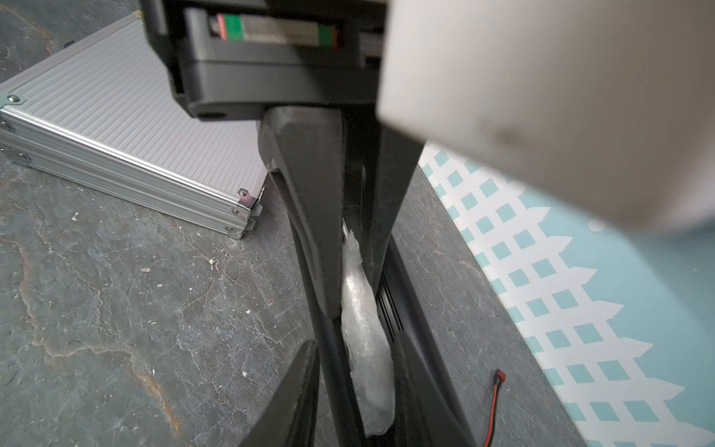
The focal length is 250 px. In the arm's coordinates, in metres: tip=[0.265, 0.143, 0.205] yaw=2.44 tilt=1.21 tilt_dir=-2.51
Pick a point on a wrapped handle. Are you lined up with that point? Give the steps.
Wrapped handle: pixel (367, 348)
Where the gripper would land, going straight down: (353, 359)
Gap right in the picture ~ 0.002 m
Gap up in the picture ~ 0.003 m
Picture right, in the arm's axes = (cos(yaw), sin(yaw)) = (cos(2.44), sin(2.44)) = (-0.764, 0.645)
Picture up, in the arm's axes = (-sin(yaw), cos(yaw)) = (-0.645, -0.764)
Move = gap right * picture right + gap up * picture up = 0.002 * (-0.764, 0.645) + 0.003 * (-0.645, -0.764) = (-0.003, -0.001) m
New position = tip + move = (0.265, 0.143) + (-0.003, -0.001) = (0.262, 0.142) m
Length of the move = sqrt((-0.003)**2 + (-0.001)**2) = 0.003 m
Lined up (within 0.02 m)? 0.003 < 0.02, so yes
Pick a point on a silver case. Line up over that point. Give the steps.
Silver case: pixel (134, 116)
Where the gripper would land, going straight down: (353, 359)
Gap right in the picture ~ -0.167 m
Gap up in the picture ~ 0.199 m
Picture right, in the arm's axes = (cos(yaw), sin(yaw)) = (cos(2.44), sin(2.44)) = (-0.764, 0.645)
Picture up, in the arm's axes = (-sin(yaw), cos(yaw)) = (-0.645, -0.764)
Move = gap right * picture right + gap up * picture up = -0.167 * (-0.764, 0.645) + 0.199 * (-0.645, -0.764) = (-0.001, -0.260) m
New position = tip + move = (0.265, 0.143) + (-0.001, -0.260) = (0.264, -0.117) m
Length of the move = sqrt((-0.001)**2 + (-0.260)**2) = 0.260 m
Lined up before moving (within 0.02 m)? 0.260 >= 0.02, so no
